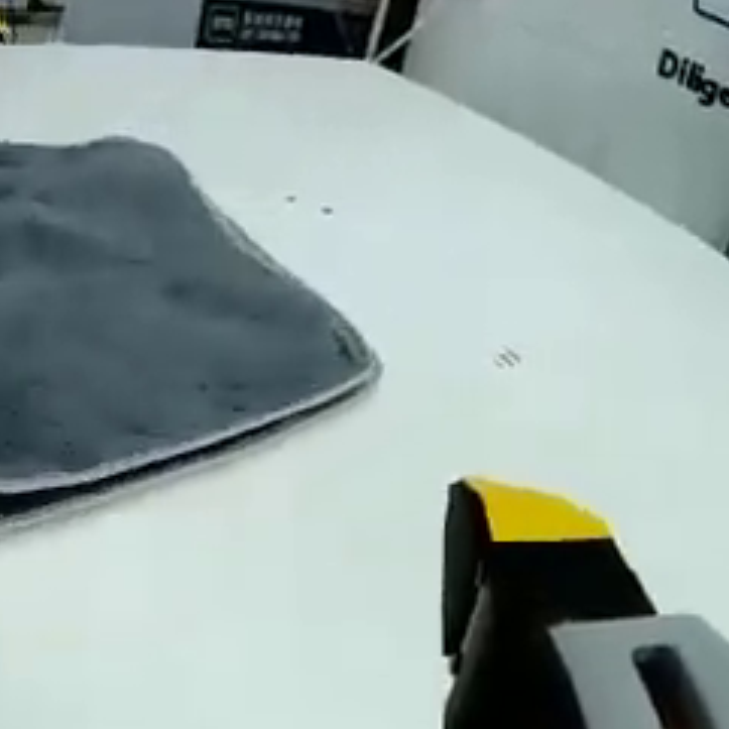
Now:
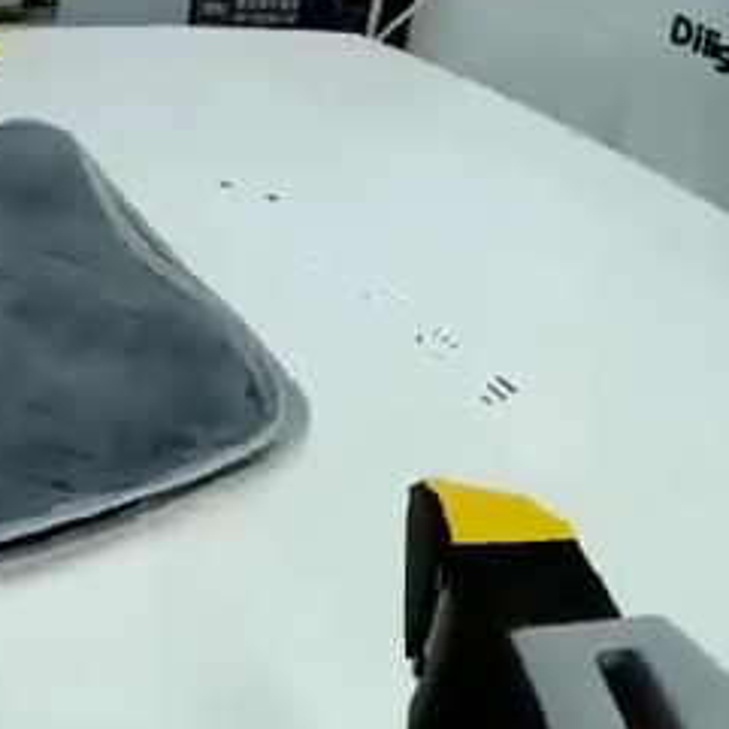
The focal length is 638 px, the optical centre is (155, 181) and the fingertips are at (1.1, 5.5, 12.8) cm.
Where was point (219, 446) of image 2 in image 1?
[316, 390]
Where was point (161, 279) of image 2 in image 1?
[261, 268]
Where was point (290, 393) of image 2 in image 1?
[371, 353]
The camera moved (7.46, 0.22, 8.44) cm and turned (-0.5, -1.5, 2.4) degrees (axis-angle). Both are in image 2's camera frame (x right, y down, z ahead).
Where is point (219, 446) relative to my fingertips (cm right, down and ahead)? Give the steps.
Match in image 1: (316, 390)
Lens distortion: too large to triangulate
Depth: about 20.8 cm
Right of the camera: about 2.2 cm
Down from the camera: about 9.2 cm
From the fingertips = (right, down, depth) - fingertips = (2.2, 9.2, 20.8) - (1.1, 5.5, 12.8) = (1.1, 3.7, 8.0) cm
Between the fingers? no
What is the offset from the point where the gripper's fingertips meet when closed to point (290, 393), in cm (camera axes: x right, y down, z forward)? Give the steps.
Match in image 1: (371, 353)
Lens distortion: too large to triangulate
Depth: about 23.4 cm
Right of the camera: about 5.2 cm
Down from the camera: about 8.2 cm
From the fingertips = (right, down, depth) - fingertips = (5.2, 8.2, 23.4) - (1.1, 5.5, 12.8) = (4.1, 2.7, 10.6) cm
Between the fingers? no
